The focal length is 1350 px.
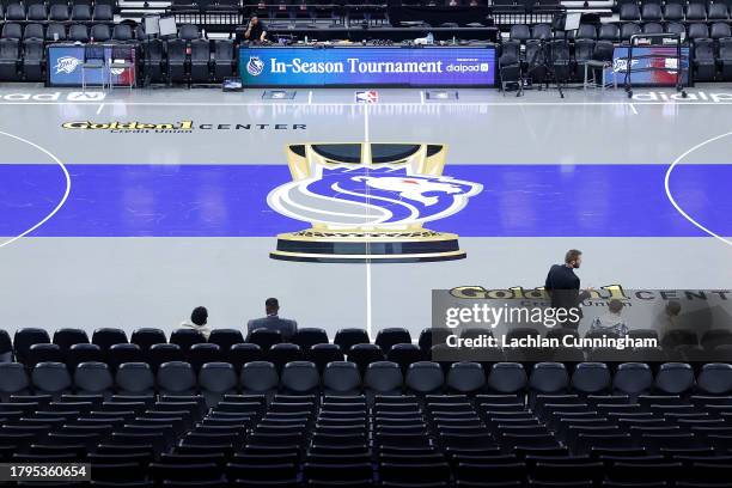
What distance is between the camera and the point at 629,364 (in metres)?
16.8

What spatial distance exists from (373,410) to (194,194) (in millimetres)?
12888

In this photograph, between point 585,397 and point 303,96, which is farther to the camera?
point 303,96

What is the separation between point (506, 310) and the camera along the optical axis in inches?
821

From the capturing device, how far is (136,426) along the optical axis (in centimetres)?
1383

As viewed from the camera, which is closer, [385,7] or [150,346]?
[150,346]

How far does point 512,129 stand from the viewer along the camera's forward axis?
32969mm

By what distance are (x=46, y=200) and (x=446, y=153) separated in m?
8.96

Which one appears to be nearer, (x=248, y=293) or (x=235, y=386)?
(x=235, y=386)

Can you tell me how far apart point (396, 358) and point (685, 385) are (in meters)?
3.67

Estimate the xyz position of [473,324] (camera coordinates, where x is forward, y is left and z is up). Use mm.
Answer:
(20109, -1591, -1200)

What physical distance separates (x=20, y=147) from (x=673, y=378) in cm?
1861

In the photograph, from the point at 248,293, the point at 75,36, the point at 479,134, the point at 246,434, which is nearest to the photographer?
the point at 246,434

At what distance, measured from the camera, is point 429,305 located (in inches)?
846

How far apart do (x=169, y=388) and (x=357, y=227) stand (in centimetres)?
863

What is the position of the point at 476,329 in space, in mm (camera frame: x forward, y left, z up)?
(18047, -1476, -1141)

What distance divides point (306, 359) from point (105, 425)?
402 cm

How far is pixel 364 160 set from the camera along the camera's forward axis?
2970 centimetres

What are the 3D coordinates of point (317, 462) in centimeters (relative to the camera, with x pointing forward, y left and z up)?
(1225, 44, -198)

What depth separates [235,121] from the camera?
34.0m

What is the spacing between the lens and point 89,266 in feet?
75.9

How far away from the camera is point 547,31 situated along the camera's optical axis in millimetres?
40094

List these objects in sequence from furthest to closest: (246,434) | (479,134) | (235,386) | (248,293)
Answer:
(479,134) > (248,293) > (235,386) > (246,434)
